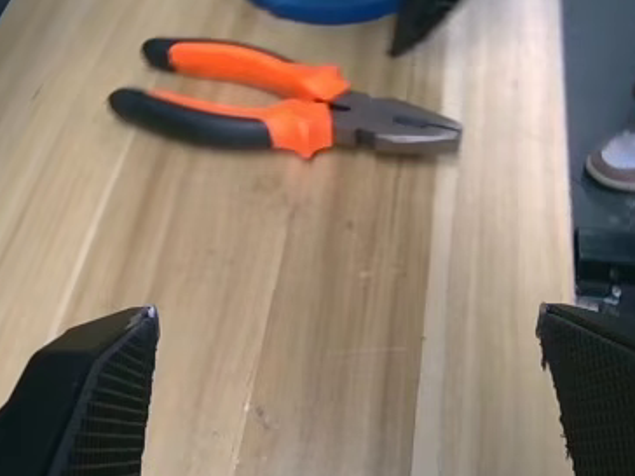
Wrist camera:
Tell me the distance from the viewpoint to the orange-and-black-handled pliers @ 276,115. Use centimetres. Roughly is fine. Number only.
27
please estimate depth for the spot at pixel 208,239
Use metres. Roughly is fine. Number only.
0.26
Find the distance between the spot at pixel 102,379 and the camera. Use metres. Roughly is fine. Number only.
0.08
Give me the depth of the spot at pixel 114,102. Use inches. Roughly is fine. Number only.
11
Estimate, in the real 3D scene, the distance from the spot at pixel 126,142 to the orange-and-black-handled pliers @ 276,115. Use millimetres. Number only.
66
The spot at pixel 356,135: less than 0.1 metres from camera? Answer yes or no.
no
